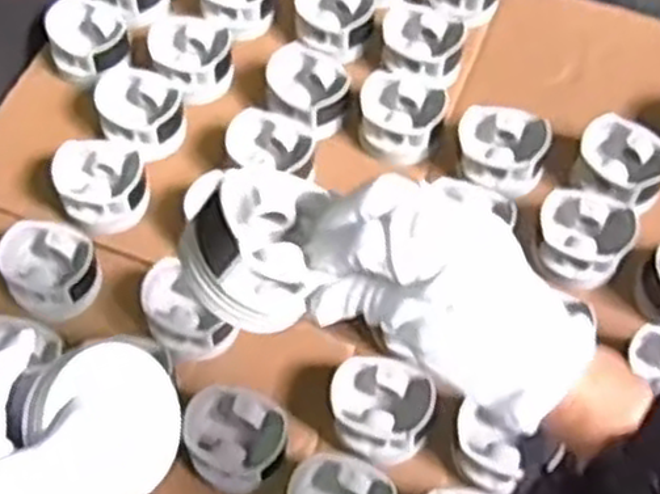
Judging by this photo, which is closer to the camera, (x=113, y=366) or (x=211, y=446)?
(x=113, y=366)

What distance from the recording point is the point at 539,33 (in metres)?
0.941

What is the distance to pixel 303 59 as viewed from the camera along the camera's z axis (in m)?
0.885

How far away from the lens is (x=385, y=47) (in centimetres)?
89.2

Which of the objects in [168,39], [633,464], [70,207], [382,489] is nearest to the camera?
[633,464]

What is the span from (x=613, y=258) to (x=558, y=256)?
0.042 metres

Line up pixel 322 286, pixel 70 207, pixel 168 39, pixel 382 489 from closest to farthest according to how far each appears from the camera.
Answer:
1. pixel 322 286
2. pixel 382 489
3. pixel 70 207
4. pixel 168 39

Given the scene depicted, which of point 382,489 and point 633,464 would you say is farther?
point 382,489

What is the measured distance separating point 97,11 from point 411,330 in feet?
1.967

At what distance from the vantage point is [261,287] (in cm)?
45.4

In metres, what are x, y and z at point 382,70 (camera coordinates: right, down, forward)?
(0.047, -0.162, 0.881)

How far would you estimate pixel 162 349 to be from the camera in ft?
2.425

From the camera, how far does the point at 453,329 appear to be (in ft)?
1.393

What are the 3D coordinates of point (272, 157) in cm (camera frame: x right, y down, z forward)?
(-5.1, -7.7, 82.6)

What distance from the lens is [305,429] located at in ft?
2.411

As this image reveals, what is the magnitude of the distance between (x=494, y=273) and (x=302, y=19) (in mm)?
531

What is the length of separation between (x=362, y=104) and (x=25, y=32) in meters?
0.337

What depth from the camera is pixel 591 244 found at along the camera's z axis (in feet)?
2.552

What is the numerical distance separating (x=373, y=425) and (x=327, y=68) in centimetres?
34.7

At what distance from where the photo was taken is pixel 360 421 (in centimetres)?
70.0

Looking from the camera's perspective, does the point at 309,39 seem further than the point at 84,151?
Yes

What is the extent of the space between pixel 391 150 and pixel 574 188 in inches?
6.30

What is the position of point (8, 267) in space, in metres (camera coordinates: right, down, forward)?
(-0.259, 0.017, 0.750)
